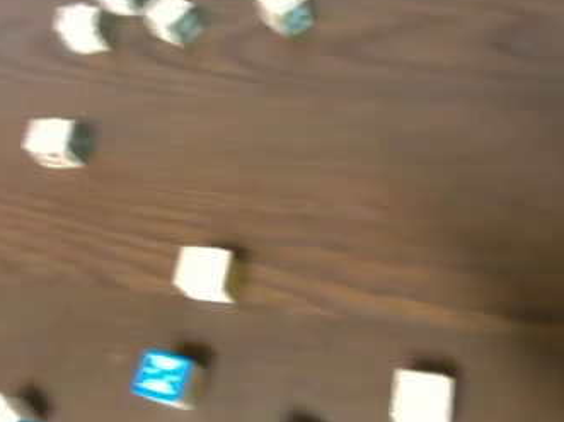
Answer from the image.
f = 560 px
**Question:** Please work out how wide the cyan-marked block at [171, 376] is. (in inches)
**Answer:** 1.2 inches

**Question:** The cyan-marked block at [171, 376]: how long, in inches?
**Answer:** 1.7 inches

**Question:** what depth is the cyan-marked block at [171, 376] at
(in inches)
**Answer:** 14.0 inches

